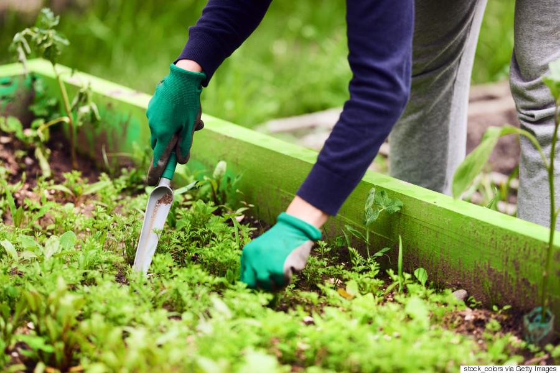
Input: how wide would u say the green gardening glove near <174, 118> is
(in m) Tell me briefly.
Output: About 0.10 m.
Input: Find the distance between the green gardening glove near <174, 118> and the camera. (in m) Tell me briefly.
Output: 1.30 m, roughly.
Input: Calculate the distance from the green gardening glove near <174, 118> to the glove on right hand near <278, 253>. (in m) Tell me briefly.
Output: approx 0.35 m
Input: How far does the glove on right hand near <278, 253> lie from the point of view of this shot (m)? Answer in a sentence.
Output: I'd estimate 1.08 m.
